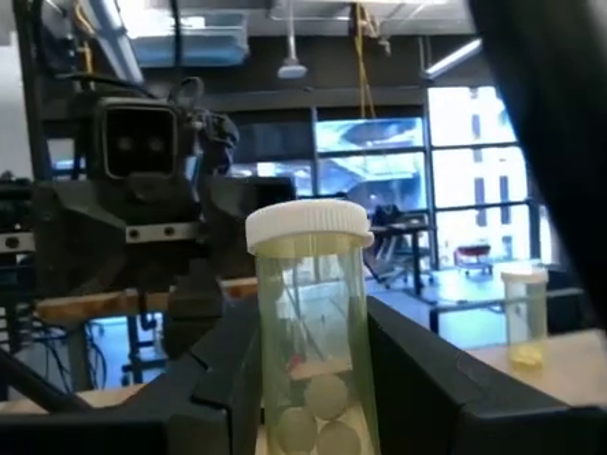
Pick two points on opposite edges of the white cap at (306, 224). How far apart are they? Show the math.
True size ≈ 2.5 cm
Endpoints: (245, 228), (368, 220)
Apparent size = √((368 - 245)² + (228 - 220)²) = 123 px
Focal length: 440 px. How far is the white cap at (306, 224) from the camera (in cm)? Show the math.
Distance from the camera = focal length × true size / apparent size = 440 × 2.5 / 123 = 8.9 cm
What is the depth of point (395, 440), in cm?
8.3
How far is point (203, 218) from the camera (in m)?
0.258
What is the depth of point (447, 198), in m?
4.305
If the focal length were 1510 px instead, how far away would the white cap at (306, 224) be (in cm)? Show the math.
Distance from the camera = focal length × true size / apparent size = 1510 × 2.5 / 123 = 30.7 cm
